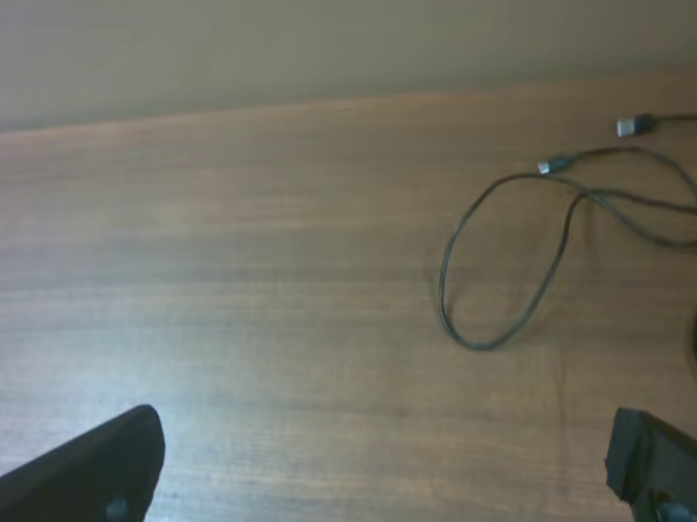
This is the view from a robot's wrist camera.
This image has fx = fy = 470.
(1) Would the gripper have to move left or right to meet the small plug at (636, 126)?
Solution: That's right.
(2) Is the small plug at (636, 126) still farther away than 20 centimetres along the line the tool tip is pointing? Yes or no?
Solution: yes
